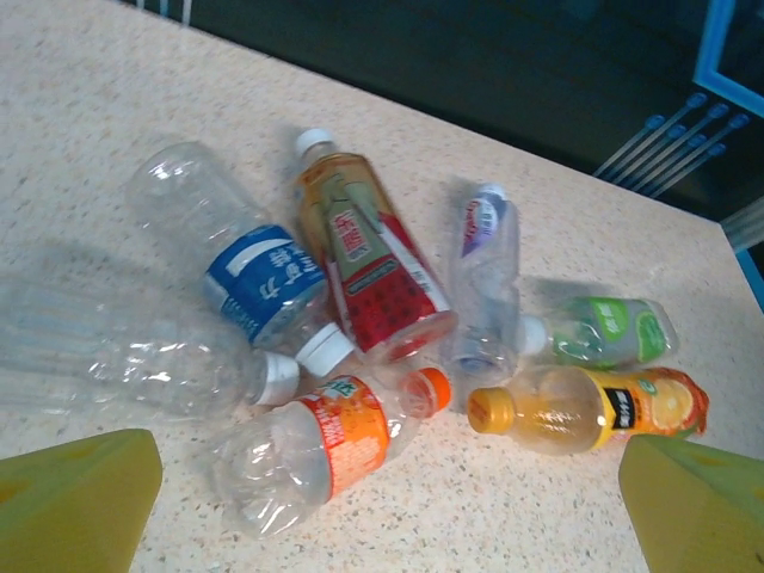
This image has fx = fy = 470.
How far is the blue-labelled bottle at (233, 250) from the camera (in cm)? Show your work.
True span ~ 15.7 cm
Opposite edges: (148, 159), (338, 363)
Span in the image = sqrt((338 - 148)**2 + (363 - 159)**2) = 279 px
Distance from the camera = focal length * true span / span in the image = 470 * 15.7 / 279 = 26.4 cm
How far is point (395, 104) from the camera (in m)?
0.483
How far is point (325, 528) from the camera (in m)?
0.264
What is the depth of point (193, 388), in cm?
26.8
